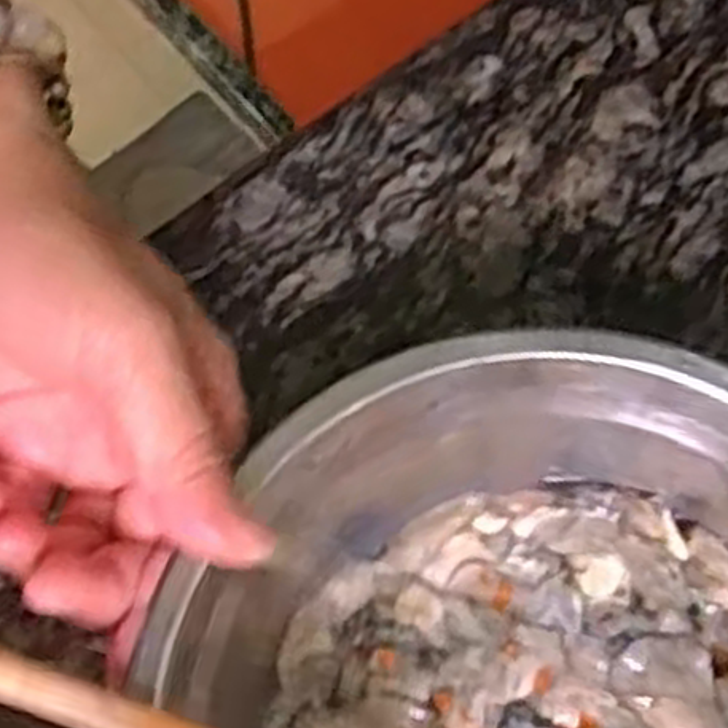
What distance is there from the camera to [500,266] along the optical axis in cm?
37.1

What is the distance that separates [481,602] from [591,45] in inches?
7.77

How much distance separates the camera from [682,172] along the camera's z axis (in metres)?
0.384

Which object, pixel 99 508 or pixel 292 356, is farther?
pixel 292 356

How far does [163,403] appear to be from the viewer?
0.840 ft

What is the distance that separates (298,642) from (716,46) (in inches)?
9.50

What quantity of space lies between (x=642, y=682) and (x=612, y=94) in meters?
0.192

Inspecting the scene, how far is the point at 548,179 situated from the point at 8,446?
0.186m

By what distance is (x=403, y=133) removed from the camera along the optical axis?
0.388 m

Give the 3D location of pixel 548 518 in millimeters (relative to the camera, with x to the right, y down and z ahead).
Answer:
(49, 41, 323)

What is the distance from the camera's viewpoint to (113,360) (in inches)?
10.03

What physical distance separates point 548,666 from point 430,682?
0.096 feet

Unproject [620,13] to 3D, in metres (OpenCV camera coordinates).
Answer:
(0.089, -0.121, 0.403)

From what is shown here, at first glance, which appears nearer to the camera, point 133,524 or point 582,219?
point 133,524

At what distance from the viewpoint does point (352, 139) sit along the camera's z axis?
38.5 cm

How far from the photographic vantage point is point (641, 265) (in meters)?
0.372

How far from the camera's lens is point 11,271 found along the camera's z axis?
261 millimetres

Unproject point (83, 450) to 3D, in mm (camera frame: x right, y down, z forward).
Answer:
(-70, 21, 306)

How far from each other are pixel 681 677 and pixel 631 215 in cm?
14.8

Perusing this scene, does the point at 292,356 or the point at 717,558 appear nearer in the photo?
the point at 717,558

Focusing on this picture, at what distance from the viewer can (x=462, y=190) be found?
0.382 meters
